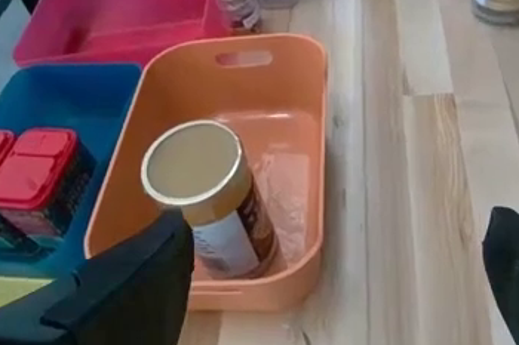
fingertips to the orange tray @ x=297, y=73 ... 30.0cm
